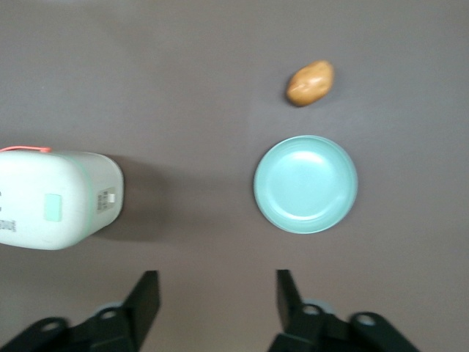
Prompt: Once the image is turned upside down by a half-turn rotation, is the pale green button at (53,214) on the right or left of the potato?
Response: right

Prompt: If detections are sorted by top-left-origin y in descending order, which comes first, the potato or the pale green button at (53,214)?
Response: the pale green button

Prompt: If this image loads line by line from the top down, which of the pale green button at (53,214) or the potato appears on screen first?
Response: the potato

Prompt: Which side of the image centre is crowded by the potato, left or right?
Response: right

